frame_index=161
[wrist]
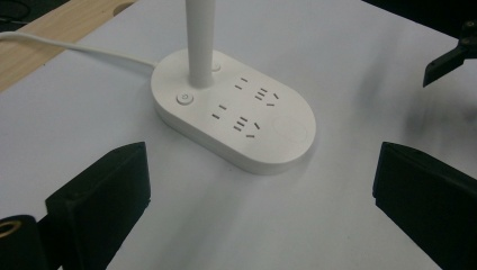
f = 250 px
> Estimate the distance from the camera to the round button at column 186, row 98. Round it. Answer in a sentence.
The round button at column 186, row 98 lies at roughly 0.24 meters from the camera.
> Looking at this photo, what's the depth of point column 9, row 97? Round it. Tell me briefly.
Point column 9, row 97 sits 0.25 meters from the camera.
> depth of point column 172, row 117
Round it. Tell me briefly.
Point column 172, row 117 sits 0.24 meters from the camera.
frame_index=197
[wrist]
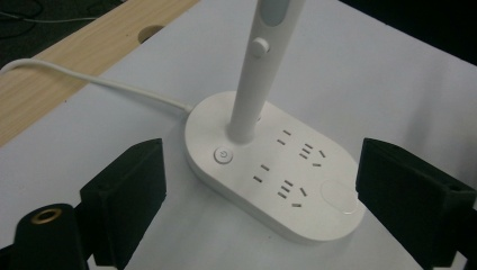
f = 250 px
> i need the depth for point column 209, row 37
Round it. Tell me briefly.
The depth of point column 209, row 37 is 0.33 meters.
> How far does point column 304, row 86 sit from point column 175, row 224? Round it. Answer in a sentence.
From point column 175, row 224 to point column 304, row 86 it is 0.22 meters.
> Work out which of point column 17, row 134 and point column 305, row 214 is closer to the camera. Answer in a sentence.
Of point column 17, row 134 and point column 305, row 214, the one in front from the camera's view is point column 305, row 214.
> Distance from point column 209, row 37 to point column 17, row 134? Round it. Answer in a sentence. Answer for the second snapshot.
The direct distance between point column 17, row 134 and point column 209, row 37 works out to 0.24 meters.
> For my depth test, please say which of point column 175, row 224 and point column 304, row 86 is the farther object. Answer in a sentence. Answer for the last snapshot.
Of the two, point column 175, row 224 and point column 304, row 86, the farther is point column 304, row 86.
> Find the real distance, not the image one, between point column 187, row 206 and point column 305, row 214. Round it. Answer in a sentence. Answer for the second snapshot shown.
From point column 187, row 206 to point column 305, row 214 it is 0.10 meters.
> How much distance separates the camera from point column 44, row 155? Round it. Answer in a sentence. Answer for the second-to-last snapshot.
From the lens, point column 44, row 155 is about 0.23 meters away.
